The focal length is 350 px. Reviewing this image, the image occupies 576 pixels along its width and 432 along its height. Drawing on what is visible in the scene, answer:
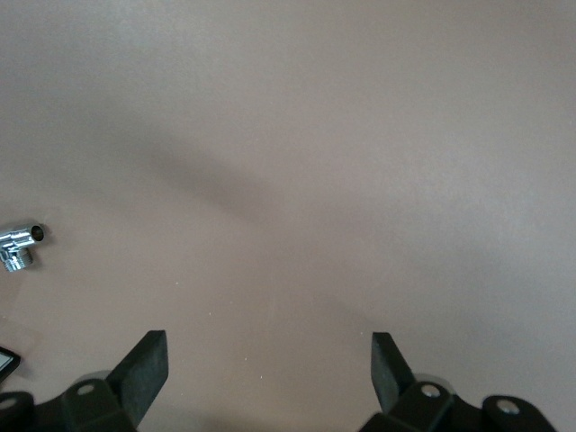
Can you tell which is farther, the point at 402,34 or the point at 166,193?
the point at 166,193

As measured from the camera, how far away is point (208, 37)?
0.270 meters

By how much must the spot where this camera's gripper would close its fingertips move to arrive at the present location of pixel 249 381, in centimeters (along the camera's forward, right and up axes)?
(18.7, -3.1, -10.1)

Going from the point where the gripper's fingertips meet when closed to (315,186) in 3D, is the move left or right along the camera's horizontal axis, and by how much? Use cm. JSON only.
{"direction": "right", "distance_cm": 3.1}

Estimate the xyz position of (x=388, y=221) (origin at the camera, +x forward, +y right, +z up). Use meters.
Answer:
(0.306, 0.086, -0.002)

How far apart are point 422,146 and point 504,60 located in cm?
8.8

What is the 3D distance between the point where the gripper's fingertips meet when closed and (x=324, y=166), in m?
0.173

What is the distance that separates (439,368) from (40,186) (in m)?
0.410

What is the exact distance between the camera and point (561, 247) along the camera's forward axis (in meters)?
0.311

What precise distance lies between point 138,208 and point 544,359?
1.358 ft

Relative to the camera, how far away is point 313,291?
1.066 feet

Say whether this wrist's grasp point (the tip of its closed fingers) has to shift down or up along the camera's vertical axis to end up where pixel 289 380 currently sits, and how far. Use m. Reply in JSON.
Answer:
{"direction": "down", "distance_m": 0.100}

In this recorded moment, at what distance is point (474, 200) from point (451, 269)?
0.066 metres

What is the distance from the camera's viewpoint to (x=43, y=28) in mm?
270

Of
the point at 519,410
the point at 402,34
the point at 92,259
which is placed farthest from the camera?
the point at 92,259

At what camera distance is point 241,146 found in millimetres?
291

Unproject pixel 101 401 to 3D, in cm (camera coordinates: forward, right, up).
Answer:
(10.0, -5.5, -5.3)

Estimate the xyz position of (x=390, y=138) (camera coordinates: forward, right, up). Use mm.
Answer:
(288, 82, 68)

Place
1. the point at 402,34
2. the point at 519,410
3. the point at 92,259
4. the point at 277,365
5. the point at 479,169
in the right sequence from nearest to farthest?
1. the point at 519,410
2. the point at 402,34
3. the point at 479,169
4. the point at 92,259
5. the point at 277,365

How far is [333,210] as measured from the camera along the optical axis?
0.304 m

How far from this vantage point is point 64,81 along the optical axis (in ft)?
0.916

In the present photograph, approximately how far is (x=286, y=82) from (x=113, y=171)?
0.165 meters

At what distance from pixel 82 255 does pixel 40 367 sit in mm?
136

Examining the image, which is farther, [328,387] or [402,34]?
[328,387]

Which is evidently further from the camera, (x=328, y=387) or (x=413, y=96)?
(x=328, y=387)

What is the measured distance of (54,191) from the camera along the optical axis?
0.992 ft

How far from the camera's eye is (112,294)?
32.8cm
